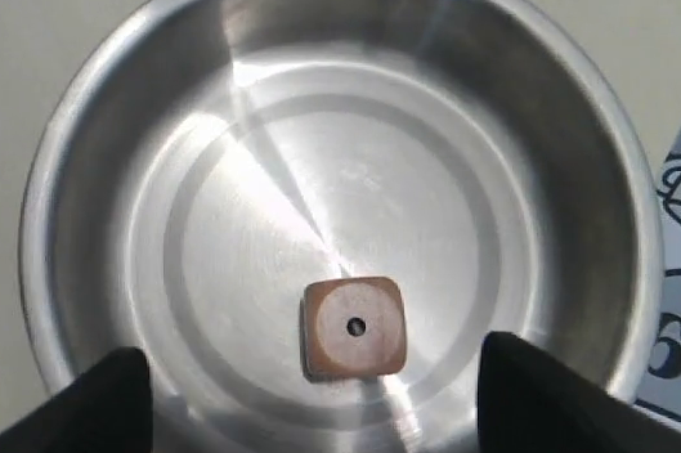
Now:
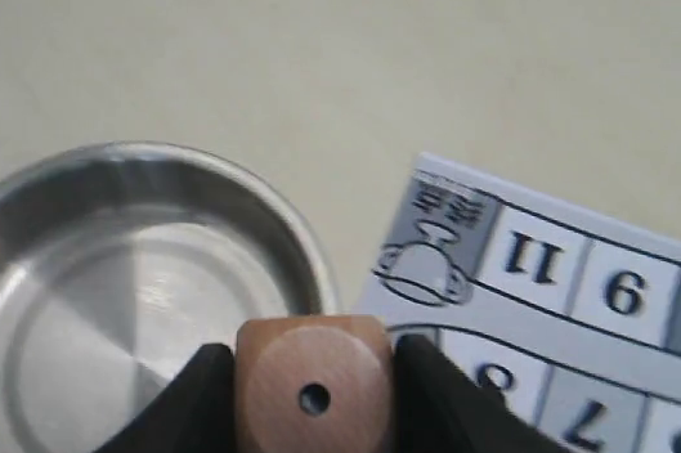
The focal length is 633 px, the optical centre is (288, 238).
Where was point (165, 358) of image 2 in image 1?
[364, 257]
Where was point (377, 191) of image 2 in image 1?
[671, 79]
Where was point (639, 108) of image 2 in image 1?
out of view
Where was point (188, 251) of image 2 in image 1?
[410, 121]
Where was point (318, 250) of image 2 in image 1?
[635, 146]
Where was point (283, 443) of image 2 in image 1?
on the gripper
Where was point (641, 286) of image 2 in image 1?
out of view
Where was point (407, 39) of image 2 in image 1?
out of view
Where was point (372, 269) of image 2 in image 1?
[651, 185]
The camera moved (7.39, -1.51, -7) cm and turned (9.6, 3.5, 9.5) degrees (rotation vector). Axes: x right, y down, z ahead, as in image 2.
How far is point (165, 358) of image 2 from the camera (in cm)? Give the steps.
Same point in image 1: (364, 257)
Lens distortion: small
With the camera's turn undone = (364, 257) rotated by (-9.6, -3.5, -9.5) degrees = (337, 354)
Shift in x = 337 - 165 = 172 px
Pixels from centre = 337 - 288 = 49 px
Depth = (focal length · move right - pixels from centre · move ahead) / shift = (633 · 7.39 - 49 · (-7)) / 172 = (4677.87 - (-343)) / 172 = 5020.87 / 172 = 29.2 cm
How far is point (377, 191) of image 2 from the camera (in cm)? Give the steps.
Same point in image 1: (671, 79)
Lens distortion: small
With the camera's turn undone = (671, 79) rotated by (-9.6, -3.5, -9.5) degrees = (588, 138)
Shift in x = 588 - 377 = 211 px
Pixels from centre = 588 - 288 = 300 px
Depth = (focal length · move right - pixels from centre · move ahead) / shift = (633 · 7.39 - 300 · (-7)) / 211 = (4677.87 - (-2100)) / 211 = 6777.87 / 211 = 32.1 cm
